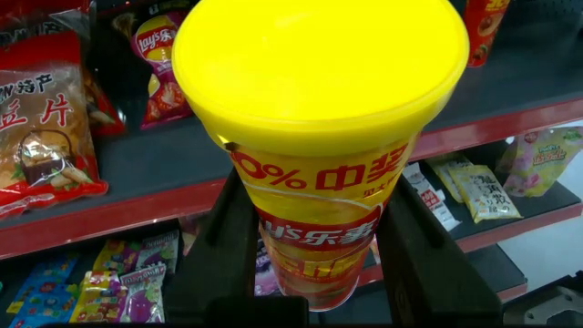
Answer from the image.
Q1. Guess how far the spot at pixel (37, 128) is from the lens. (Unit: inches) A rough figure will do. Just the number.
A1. 15

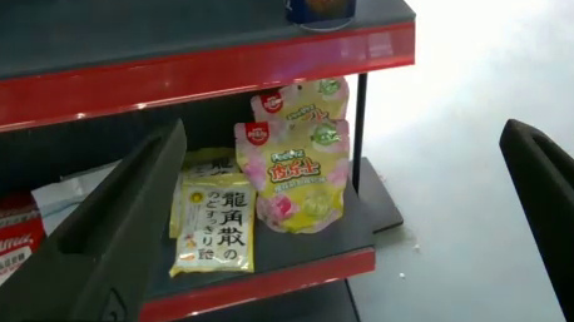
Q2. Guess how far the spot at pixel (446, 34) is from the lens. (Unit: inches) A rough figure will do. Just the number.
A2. 78

